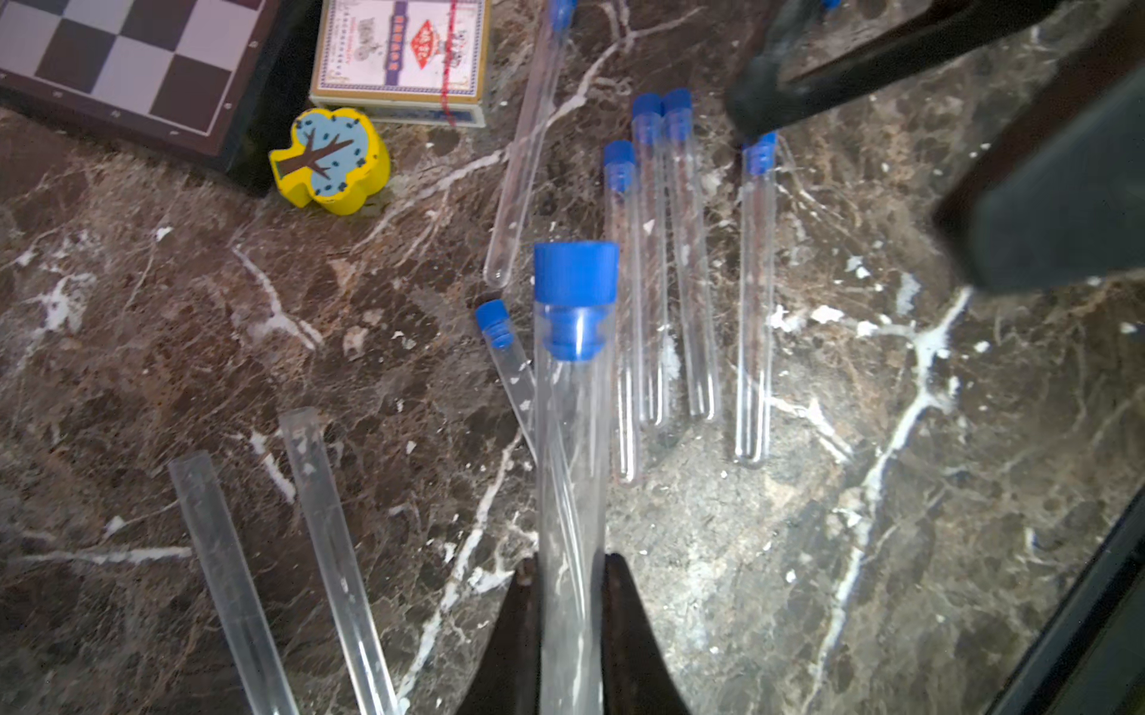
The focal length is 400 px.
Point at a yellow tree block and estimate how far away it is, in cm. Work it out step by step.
Position in the image: (331, 167)
Edge pixels: (288, 200), (371, 123)
Size in pixels = √((371 - 288)² + (200 - 123)²) = 113 px
True size ≈ 5.6 cm
Distance from the camera = focal length · true size / size in pixels = 400 · 5.6 / 113 = 19.8 cm
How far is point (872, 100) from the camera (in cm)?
21.8
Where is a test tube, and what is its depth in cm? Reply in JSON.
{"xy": [192, 470], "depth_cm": 19.8}
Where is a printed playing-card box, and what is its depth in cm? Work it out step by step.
Position in the image: (383, 72)
Edge pixels: (316, 54), (485, 63)
Size in pixels = √((485 - 316)² + (63 - 54)²) = 169 px
True size ≈ 8.8 cm
Distance from the camera = focal length · true size / size in pixels = 400 · 8.8 / 169 = 20.8 cm
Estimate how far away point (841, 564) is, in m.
0.191
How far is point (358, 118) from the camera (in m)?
0.207
